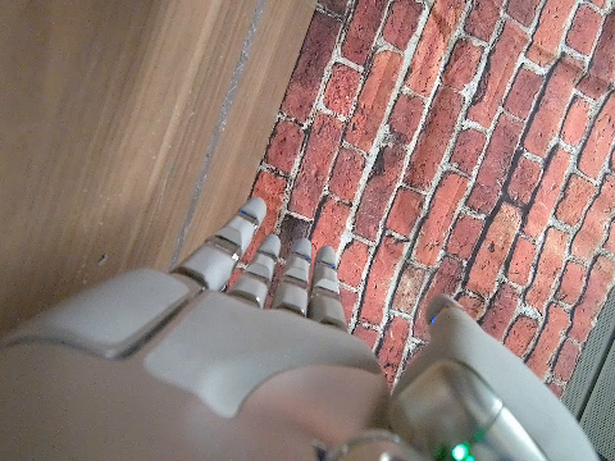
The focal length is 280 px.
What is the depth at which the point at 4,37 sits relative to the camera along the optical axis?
97mm

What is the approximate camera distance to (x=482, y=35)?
541 mm

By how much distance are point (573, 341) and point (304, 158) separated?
0.715m

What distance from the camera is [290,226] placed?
1.834ft

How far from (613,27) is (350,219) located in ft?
2.080

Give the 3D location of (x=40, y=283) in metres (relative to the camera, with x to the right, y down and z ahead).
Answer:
(-0.125, 0.024, 0.144)

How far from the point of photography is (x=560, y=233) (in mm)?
579

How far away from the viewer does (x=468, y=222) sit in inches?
22.54

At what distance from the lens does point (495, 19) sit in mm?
537

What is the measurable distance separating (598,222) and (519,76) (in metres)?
0.346

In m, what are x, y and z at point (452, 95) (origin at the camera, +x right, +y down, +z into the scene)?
(0.291, -0.248, 0.553)

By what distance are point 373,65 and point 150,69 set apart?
0.488m

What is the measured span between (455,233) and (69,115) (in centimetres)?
61.1

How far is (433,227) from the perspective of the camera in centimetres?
57.7

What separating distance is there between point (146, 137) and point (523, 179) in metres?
0.670

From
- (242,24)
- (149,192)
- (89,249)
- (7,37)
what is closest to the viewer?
(7,37)

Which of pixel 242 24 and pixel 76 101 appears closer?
pixel 76 101

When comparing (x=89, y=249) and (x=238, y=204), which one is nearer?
(x=89, y=249)

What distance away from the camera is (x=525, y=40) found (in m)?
0.540

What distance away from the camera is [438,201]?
57.1 centimetres

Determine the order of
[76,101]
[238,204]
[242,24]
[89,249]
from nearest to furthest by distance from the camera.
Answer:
[76,101], [89,249], [242,24], [238,204]

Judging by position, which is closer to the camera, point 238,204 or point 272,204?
point 238,204

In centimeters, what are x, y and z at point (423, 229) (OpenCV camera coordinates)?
(24.4, -0.1, 57.9)
